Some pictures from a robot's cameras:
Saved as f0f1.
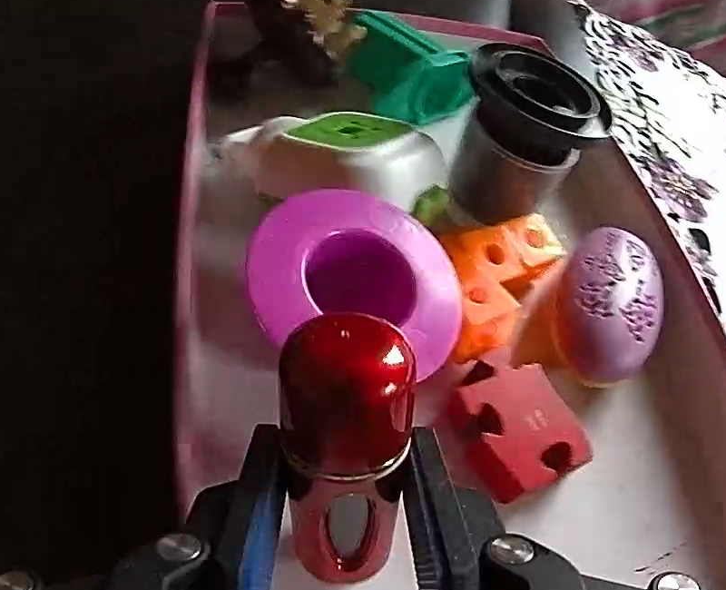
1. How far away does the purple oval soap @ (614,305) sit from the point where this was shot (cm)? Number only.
17.8
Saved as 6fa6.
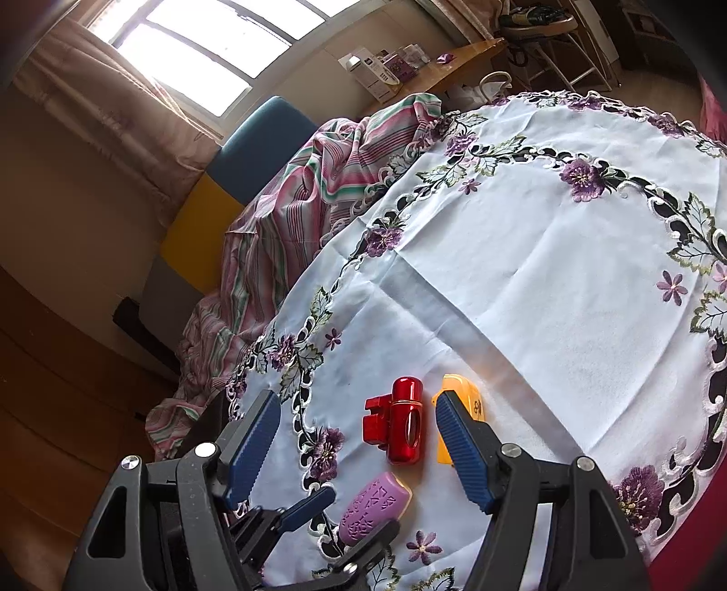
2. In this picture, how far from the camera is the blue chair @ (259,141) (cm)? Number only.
77.1
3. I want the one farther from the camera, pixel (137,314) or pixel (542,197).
pixel (137,314)
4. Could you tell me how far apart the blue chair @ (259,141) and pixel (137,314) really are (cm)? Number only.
101.2
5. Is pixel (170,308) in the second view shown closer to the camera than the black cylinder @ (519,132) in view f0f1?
No.
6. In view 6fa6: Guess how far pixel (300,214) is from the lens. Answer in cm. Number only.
53.2
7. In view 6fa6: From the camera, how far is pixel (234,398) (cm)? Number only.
49.0
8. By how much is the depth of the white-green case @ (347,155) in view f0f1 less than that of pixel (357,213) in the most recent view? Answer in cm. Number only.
32.6
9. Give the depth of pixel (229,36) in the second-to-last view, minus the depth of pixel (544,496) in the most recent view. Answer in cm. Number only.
18.9
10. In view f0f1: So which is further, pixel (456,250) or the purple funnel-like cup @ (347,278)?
pixel (456,250)
